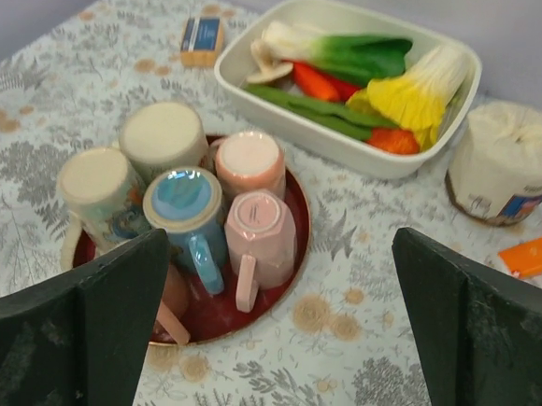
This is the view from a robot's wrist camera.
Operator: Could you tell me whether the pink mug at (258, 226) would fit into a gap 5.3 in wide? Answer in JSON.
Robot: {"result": true}
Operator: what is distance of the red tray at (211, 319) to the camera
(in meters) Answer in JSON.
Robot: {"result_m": 0.465}
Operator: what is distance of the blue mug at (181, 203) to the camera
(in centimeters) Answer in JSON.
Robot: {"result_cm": 42.4}
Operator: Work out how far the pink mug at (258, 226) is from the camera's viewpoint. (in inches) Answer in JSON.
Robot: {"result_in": 16.1}
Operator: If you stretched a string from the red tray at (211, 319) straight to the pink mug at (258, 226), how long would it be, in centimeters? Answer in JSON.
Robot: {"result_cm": 13.9}
